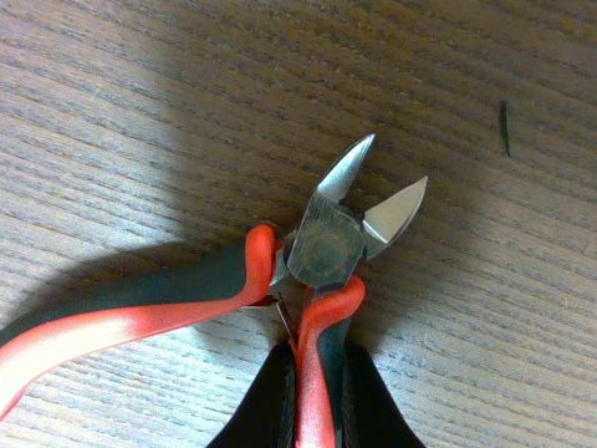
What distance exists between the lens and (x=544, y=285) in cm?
8.3

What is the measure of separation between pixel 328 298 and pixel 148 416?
0.202 ft

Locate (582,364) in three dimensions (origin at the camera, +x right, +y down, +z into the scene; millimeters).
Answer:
(67, 33, 90)

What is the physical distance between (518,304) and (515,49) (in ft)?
0.171

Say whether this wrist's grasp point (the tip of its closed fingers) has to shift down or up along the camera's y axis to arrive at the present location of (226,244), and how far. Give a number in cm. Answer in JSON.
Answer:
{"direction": "up", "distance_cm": 3.0}

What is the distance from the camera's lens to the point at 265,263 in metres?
0.081

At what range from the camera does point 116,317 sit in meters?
0.087

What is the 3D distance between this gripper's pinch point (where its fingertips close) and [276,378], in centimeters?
2.3

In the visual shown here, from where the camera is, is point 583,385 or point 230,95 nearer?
point 230,95

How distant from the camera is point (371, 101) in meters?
0.071

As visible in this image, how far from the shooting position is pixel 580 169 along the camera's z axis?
0.236ft

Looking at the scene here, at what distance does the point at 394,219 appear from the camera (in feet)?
0.256

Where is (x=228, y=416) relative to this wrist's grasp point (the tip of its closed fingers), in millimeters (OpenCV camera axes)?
(-23, 16, 10)

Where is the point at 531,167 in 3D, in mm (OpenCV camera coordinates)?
(44, -11, 73)

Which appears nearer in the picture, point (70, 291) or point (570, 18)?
point (570, 18)

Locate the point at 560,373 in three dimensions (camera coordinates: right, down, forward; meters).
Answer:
(0.063, 0.036, 0.092)

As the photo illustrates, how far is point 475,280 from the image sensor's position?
8.3cm

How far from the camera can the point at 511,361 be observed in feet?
0.300

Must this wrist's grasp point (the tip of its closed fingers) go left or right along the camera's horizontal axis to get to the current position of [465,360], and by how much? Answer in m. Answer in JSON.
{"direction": "right", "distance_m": 0.034}

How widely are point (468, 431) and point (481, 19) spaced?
96mm

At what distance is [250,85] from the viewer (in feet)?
0.234

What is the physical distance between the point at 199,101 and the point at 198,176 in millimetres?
14

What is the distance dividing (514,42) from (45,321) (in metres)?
0.107

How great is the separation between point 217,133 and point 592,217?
7.5 cm
